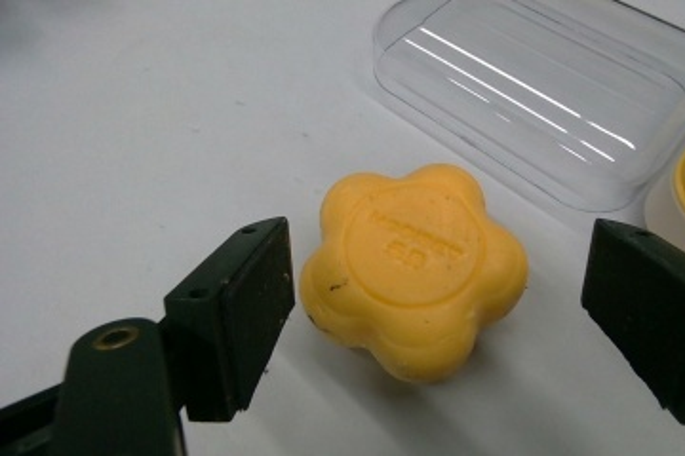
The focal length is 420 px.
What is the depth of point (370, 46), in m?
0.202
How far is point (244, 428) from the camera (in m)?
0.122
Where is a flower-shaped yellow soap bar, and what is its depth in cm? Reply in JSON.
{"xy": [413, 265], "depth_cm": 10.9}
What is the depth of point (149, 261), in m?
0.148
